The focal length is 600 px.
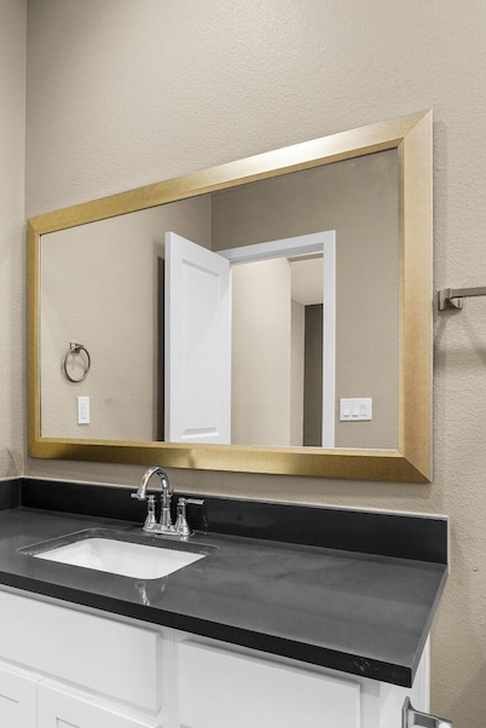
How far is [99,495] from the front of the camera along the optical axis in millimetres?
1824

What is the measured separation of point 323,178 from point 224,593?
3.34 ft

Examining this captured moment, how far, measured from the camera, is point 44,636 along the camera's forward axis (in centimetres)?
117

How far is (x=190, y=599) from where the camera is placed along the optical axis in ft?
3.48

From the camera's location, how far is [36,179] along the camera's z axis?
2.09m

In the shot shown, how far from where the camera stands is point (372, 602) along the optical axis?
110 centimetres

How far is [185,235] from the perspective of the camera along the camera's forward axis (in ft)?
5.72

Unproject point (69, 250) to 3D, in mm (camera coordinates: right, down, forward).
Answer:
(-578, -371, 1984)

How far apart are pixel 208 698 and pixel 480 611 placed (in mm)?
672

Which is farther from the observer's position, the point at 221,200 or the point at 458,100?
the point at 221,200

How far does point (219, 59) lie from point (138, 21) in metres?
0.36

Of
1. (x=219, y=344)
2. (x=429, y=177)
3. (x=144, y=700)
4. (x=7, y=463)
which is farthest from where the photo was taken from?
(x=7, y=463)

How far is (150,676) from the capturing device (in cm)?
104

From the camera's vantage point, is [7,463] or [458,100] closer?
[458,100]

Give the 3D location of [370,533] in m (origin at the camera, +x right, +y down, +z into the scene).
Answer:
(0.30, 0.40, 1.42)

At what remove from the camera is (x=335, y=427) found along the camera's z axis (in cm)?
149

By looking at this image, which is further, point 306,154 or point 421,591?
point 306,154

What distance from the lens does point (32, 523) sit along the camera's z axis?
1748 millimetres

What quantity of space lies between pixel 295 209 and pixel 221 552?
2.89 ft

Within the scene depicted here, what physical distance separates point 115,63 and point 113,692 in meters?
1.78

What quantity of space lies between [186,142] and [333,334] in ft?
2.41

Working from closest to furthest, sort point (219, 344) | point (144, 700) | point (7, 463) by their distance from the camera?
point (144, 700), point (219, 344), point (7, 463)

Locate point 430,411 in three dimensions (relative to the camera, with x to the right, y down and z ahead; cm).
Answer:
(42, 11, 139)
